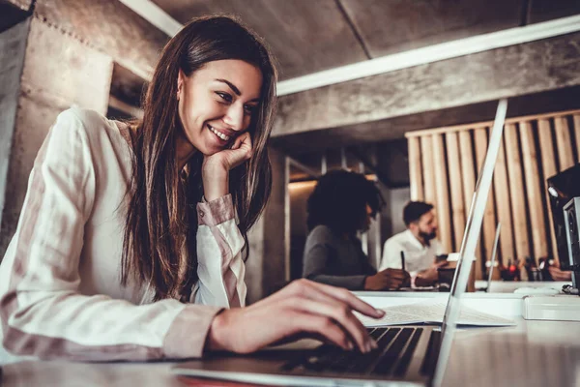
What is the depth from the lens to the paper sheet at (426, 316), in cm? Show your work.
Opposite edges: (358, 318), (507, 318)
True size across the line of sight: about 34.1 cm
Size in pixels = 507 - 358 = 149 px
Focal length: about 400 px
Depth = focal length * true size / size in pixels = 400 * 34.1 / 149 = 91.5 cm
